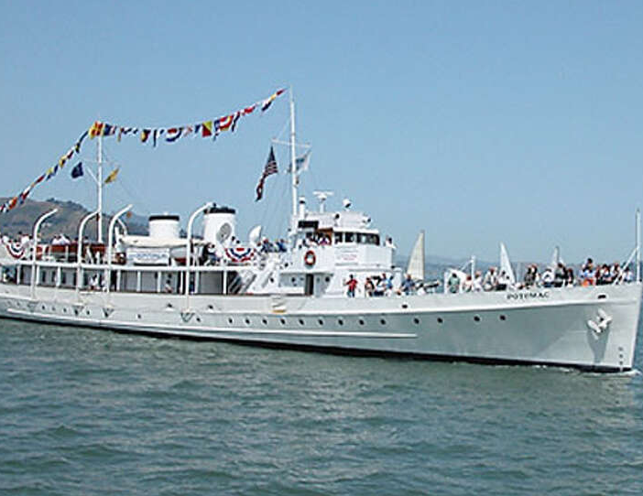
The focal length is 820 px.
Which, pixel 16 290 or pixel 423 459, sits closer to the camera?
pixel 423 459

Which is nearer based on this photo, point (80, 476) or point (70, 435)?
point (80, 476)

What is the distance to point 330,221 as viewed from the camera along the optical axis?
32780mm

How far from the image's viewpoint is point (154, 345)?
33404 millimetres

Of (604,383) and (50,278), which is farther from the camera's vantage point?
(50,278)

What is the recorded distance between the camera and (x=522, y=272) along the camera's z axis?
3100 centimetres

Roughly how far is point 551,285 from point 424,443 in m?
10.7

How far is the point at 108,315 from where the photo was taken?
3738 centimetres

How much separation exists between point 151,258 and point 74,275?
610cm

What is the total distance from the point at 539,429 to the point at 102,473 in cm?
1025

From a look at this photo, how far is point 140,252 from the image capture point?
37.4 m

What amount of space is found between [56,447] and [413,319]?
1415 centimetres

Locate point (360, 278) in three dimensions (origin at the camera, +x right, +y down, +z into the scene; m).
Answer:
(1.53, 1.20, 32.11)

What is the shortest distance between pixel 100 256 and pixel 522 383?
22.7 metres

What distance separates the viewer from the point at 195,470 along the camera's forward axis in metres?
16.0

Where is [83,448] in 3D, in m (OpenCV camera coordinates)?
(-4.98, 4.22, 17.45)

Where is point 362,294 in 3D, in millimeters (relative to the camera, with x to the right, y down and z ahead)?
(1542, 1746, 30914)

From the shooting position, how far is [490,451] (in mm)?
17689

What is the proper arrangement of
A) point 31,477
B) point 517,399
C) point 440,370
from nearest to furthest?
point 31,477 → point 517,399 → point 440,370

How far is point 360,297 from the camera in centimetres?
2979

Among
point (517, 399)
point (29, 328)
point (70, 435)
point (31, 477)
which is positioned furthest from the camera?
point (29, 328)

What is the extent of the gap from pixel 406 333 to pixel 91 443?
13.5 meters

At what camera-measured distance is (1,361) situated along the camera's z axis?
93.8 ft
